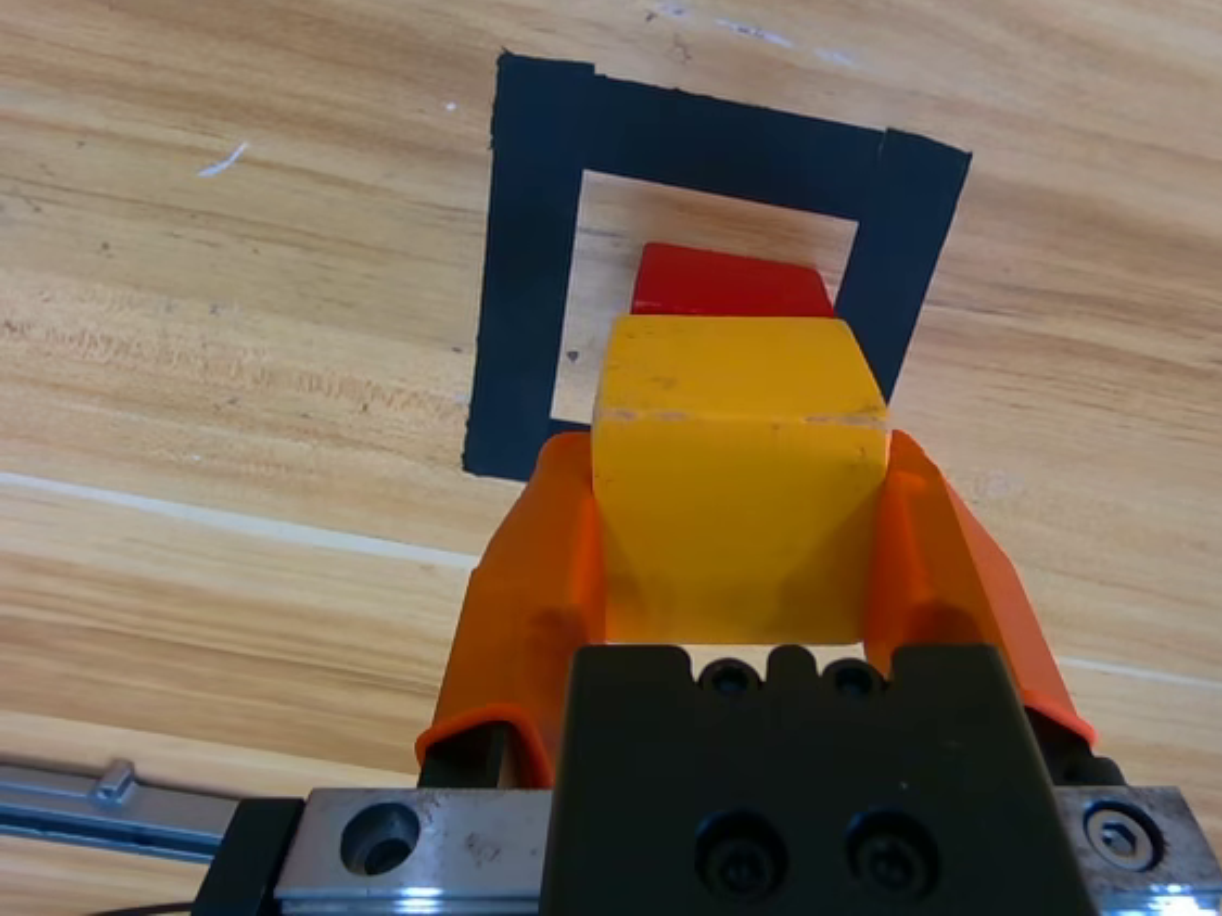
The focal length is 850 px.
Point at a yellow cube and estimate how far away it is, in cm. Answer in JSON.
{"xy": [741, 428], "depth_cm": 12.0}
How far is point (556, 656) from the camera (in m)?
0.099
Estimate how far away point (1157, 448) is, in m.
0.214
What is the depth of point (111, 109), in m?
0.183
